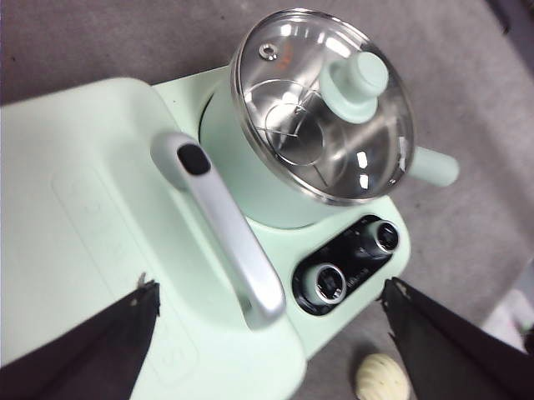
<question>Do you have the griddle cover in sight? Write 1 for yes and 0 for no.</question>
<answer>1</answer>
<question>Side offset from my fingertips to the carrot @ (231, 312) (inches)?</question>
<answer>I can't tell, because I don't see any carrot.</answer>
